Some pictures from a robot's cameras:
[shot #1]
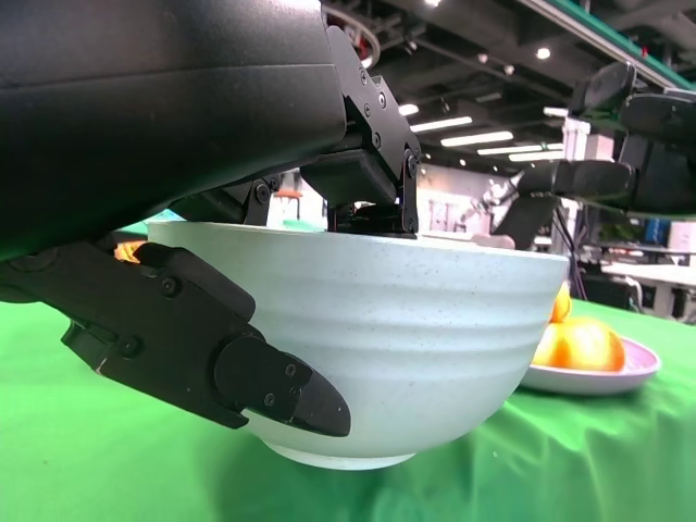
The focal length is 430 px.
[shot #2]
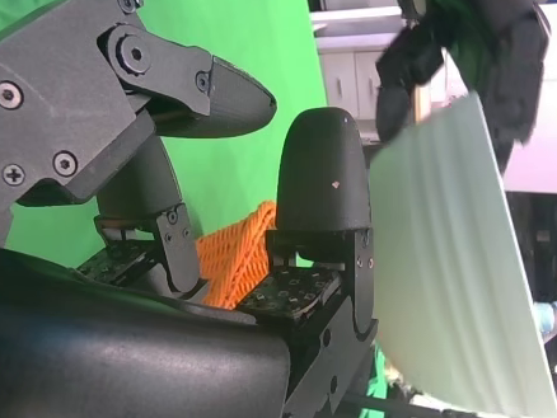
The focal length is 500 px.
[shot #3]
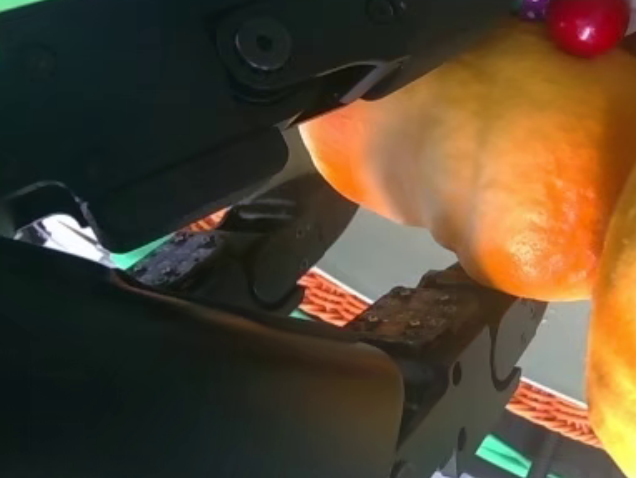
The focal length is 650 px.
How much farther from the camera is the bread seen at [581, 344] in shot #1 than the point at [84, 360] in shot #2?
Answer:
0.29 m
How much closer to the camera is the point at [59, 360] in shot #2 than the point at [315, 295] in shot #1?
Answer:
0.03 m
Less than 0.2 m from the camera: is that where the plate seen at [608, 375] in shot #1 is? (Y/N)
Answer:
N
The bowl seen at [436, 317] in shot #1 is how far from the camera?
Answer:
~0.11 m
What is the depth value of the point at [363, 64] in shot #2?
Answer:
~2.10 m
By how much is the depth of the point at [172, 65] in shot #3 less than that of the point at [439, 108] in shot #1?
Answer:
5.93 m
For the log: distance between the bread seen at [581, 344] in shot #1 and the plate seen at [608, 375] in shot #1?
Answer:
~0.04 m
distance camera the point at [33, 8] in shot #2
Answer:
~0.33 m
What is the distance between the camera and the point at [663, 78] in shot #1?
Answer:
~4.78 m
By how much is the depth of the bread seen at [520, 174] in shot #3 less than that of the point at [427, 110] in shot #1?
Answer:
5.91 m
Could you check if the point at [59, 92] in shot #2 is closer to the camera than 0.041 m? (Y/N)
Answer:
N
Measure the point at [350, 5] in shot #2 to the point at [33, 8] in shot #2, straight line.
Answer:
~2.02 m
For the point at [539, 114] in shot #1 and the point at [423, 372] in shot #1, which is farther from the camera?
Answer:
The point at [539, 114] in shot #1
